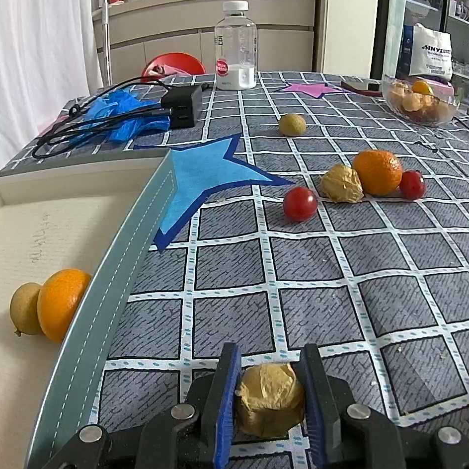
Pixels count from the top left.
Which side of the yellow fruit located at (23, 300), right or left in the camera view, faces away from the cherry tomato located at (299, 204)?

left

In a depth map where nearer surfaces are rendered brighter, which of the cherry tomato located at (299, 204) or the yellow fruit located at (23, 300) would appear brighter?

the yellow fruit

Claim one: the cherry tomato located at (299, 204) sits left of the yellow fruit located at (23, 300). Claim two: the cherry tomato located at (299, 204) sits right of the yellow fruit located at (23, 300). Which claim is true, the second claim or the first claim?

the second claim

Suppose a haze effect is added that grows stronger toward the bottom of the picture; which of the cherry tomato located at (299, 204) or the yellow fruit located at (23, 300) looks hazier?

the yellow fruit

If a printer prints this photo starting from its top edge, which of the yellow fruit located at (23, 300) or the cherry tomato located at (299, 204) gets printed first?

the cherry tomato

